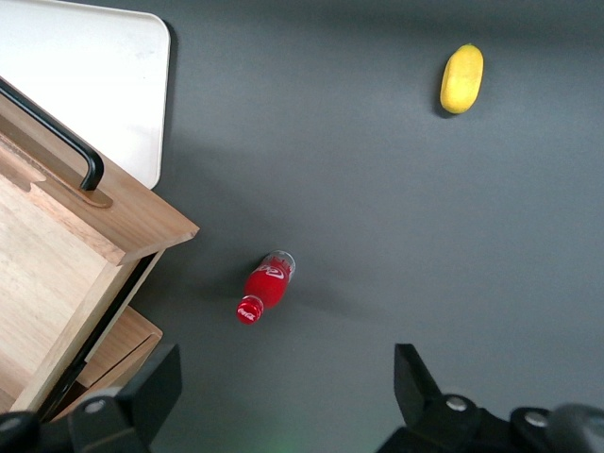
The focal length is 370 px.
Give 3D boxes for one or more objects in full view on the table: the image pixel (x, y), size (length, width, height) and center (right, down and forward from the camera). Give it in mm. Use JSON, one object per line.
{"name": "red soda bottle", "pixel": [266, 286], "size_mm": [48, 41, 188], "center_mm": [-43, 72, 507]}

